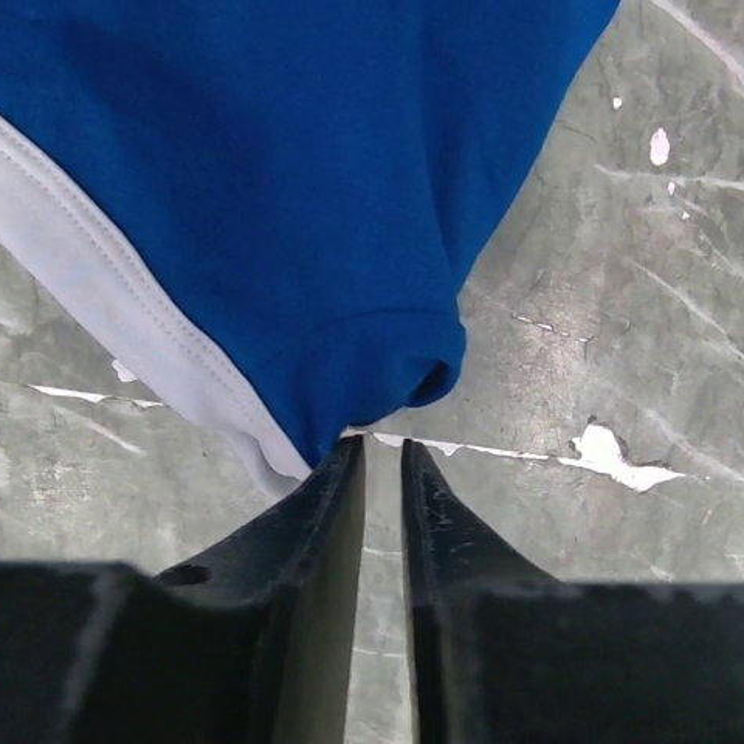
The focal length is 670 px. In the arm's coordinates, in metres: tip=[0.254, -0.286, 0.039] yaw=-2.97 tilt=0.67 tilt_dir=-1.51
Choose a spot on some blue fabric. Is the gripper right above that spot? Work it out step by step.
Blue fabric: pixel (299, 140)
Spot straight below the gripper: (378, 419)
Error right in the picture ≈ -0.017 m
Error up in the picture ≈ 0.067 m
Picture right, in the arm's axes = (cos(yaw), sin(yaw)) = (cos(-2.97), sin(-2.97)) = (-0.985, -0.171)
Picture up, in the arm's axes = (-sin(yaw), cos(yaw)) = (0.171, -0.985)
Move = error right × picture right + error up × picture up = -0.017 × (-0.985, -0.171) + 0.067 × (0.171, -0.985) = (0.028, -0.063) m
Goal = tip + move = (0.254, -0.286) + (0.028, -0.063) = (0.282, -0.349) m
Distance to move = √(0.028² + (-0.063)²) = 0.069 m
Lined up (within 0.02 m)? 0.069 ≥ 0.02, so no
